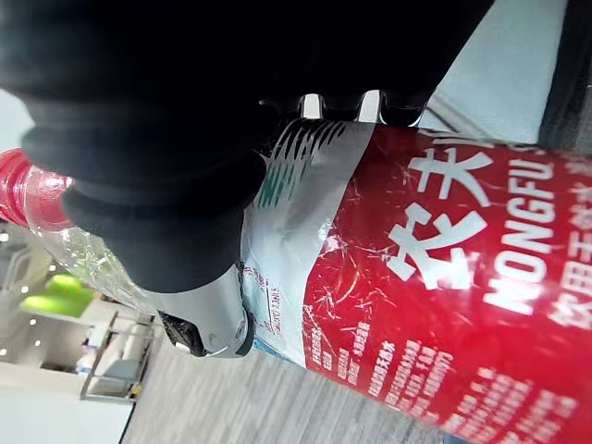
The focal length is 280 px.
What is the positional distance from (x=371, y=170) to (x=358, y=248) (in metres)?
0.021

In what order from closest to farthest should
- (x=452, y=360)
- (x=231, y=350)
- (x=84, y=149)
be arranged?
(x=84, y=149)
(x=452, y=360)
(x=231, y=350)

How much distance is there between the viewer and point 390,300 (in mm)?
69

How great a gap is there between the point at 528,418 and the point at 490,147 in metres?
0.065

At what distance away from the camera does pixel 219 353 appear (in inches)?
3.58

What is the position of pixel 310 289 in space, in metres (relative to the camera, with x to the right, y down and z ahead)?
(0.006, 0.016, 0.078)

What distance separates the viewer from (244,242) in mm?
85

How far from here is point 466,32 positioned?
0.222 feet

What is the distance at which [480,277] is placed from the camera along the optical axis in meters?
0.062

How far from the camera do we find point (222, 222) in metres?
0.061

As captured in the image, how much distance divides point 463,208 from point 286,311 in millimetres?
54

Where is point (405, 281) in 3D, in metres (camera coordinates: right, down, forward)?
(0.028, 0.012, 0.068)

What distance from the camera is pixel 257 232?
0.083 metres

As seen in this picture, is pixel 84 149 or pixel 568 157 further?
pixel 568 157

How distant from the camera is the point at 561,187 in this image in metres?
0.061

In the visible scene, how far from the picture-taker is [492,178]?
2.60 inches

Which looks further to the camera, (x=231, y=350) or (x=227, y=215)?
(x=231, y=350)

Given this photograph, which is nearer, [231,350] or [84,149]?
[84,149]

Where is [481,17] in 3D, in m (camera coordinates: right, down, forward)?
(0.046, -0.051, 0.066)

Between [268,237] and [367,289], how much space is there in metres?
0.031

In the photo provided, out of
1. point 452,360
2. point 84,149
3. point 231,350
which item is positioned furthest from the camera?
point 231,350

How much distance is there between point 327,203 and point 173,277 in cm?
4.3

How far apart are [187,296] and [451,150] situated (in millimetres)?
77
